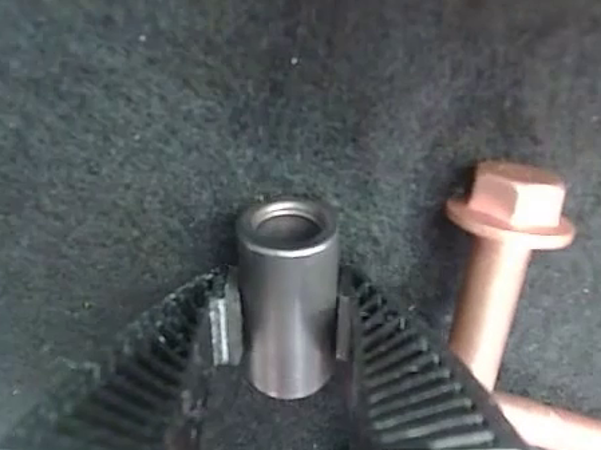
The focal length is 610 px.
Q: How wide does the dark grey sleeve at (285, 288) measure in centimeters? Format: JSON
A: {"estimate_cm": 1.7}
Q: What's the overall length of the dark grey sleeve at (285, 288) in centimeters? Format: JSON
A: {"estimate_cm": 4.0}
